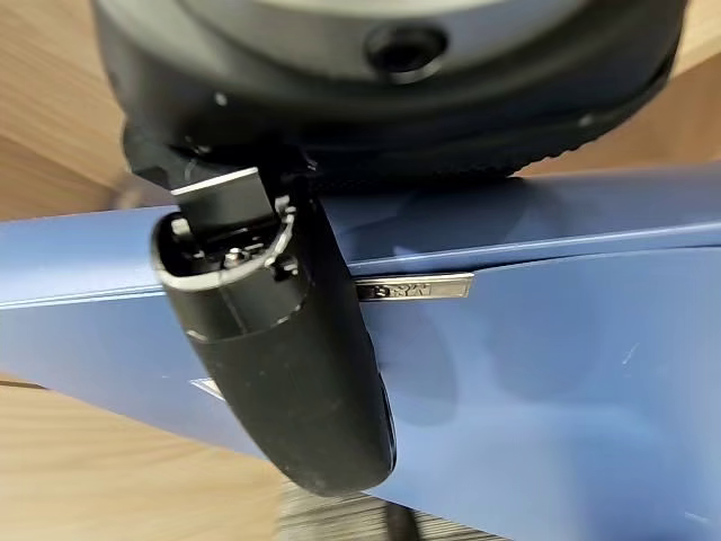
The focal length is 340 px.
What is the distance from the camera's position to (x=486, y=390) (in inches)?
5.26

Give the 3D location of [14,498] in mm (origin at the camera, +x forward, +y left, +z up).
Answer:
(382, 398, -251)

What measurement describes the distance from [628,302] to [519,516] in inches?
6.54

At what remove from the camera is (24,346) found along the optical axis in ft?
0.377

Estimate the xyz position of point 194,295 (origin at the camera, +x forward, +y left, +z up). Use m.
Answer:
(0.060, 0.029, -0.002)

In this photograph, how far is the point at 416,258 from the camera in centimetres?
8.7

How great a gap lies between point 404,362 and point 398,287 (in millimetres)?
39

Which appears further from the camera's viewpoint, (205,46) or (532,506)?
(532,506)

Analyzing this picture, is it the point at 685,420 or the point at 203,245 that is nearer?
the point at 203,245

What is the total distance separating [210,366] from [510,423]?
0.435 feet

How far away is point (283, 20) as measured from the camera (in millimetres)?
42

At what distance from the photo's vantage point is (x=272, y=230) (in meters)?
0.064

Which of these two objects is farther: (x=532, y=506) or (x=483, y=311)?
(x=532, y=506)

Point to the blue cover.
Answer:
(563, 383)

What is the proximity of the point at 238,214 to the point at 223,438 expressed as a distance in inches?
5.27

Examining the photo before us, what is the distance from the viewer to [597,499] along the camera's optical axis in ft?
0.592

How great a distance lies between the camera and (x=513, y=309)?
103 mm

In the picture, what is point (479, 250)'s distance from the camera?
8.7 centimetres
